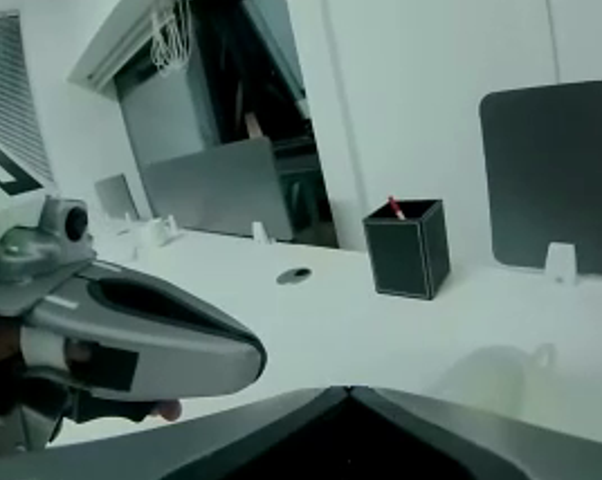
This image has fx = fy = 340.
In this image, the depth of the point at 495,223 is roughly 40cm.
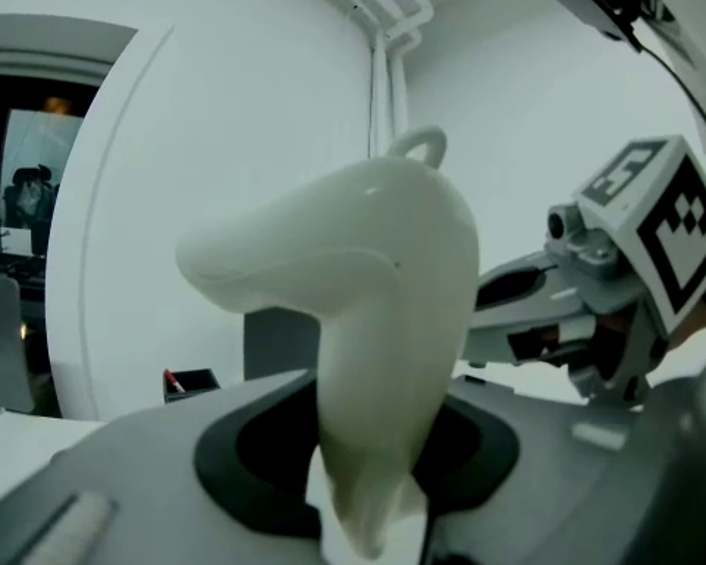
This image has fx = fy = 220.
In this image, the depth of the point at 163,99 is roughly 37cm.
